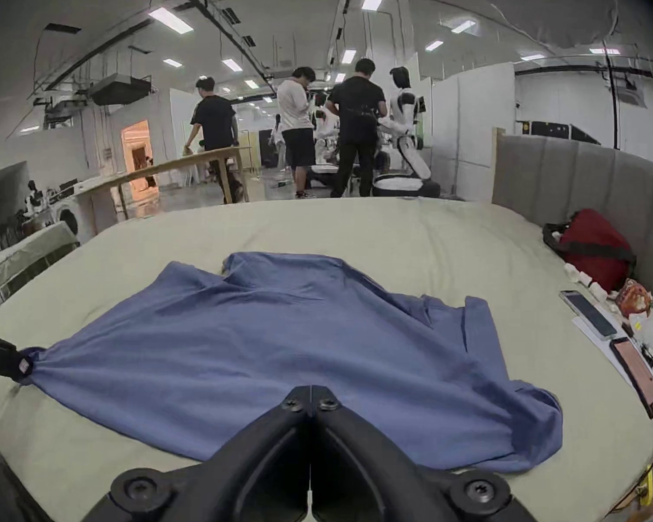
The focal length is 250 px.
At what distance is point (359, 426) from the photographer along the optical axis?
0.072 m

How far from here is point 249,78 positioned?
604.7 cm

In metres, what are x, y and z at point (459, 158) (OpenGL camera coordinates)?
(1.749, 1.376, -2.806)

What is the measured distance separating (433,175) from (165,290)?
399.2 cm

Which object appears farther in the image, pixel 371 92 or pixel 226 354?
pixel 371 92

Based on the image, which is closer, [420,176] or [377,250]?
[377,250]

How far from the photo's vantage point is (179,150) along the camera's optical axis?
18.505 ft

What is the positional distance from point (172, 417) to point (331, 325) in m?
0.206

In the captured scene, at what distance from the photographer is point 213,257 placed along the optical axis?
51.9 cm

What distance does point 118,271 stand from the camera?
0.489 metres

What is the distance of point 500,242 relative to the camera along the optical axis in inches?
21.81

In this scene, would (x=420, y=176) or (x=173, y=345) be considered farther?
(x=420, y=176)

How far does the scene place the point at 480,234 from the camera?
0.609 m

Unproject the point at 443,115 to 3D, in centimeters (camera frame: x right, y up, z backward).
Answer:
(168.9, 212.2, -294.4)

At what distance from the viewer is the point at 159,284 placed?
392 millimetres

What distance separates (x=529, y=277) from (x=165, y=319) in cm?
66.0

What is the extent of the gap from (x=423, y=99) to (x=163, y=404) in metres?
2.768

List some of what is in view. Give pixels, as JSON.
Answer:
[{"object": "red bag", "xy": [592, 249]}, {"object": "grey padded headboard", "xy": [617, 204]}]
